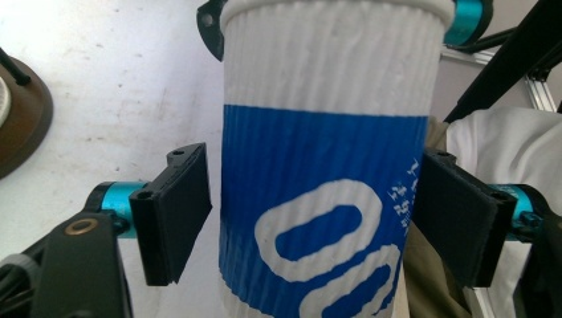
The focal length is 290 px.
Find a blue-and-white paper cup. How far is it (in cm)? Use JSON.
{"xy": [330, 61], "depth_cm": 5.6}
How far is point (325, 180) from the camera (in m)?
0.061
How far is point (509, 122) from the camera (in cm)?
31.4
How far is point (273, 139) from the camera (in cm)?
6.2
